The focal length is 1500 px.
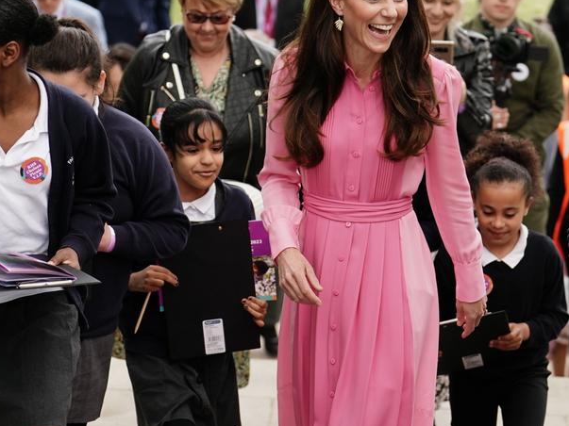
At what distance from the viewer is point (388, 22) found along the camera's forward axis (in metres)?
4.49

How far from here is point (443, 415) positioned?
6.87 m

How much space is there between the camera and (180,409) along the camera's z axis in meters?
4.84

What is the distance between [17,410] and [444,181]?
1.45 metres

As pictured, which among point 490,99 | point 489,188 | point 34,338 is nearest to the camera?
point 34,338

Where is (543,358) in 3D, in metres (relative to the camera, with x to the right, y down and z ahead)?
(0.88, 0.50, 5.07)

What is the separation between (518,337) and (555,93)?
3465 mm

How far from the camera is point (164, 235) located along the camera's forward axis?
4.79 m

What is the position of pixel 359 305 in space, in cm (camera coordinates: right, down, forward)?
(23, 29, 461)

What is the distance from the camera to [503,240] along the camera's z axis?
17.0 feet

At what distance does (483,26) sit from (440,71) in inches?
143

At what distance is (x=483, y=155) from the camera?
18.1ft

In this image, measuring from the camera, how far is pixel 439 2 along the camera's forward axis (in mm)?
7176

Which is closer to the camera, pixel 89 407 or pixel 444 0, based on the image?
pixel 89 407

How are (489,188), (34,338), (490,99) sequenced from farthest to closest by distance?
(490,99) → (489,188) → (34,338)

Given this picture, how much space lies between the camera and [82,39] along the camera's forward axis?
490cm

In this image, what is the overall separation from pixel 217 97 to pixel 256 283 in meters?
1.22

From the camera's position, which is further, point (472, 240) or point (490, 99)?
point (490, 99)

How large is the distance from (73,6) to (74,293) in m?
6.10

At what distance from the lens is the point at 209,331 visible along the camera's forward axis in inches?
196

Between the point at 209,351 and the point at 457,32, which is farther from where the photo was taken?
the point at 457,32

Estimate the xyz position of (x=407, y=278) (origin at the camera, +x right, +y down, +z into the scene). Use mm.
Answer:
(379, 203, 4637)

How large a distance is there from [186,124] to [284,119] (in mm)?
614
